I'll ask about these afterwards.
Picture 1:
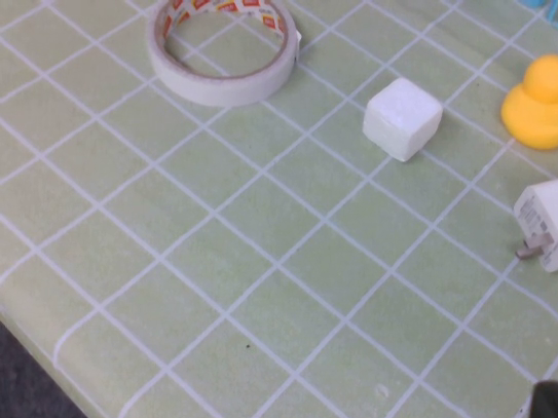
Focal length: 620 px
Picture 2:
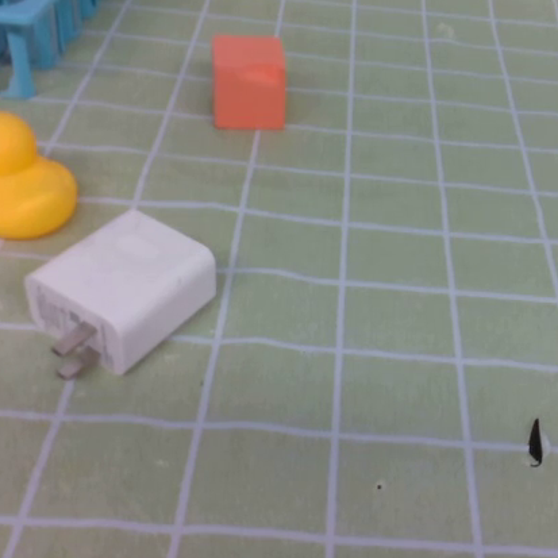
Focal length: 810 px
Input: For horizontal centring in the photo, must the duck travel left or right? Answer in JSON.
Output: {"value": "right"}
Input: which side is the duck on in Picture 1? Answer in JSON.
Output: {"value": "right"}
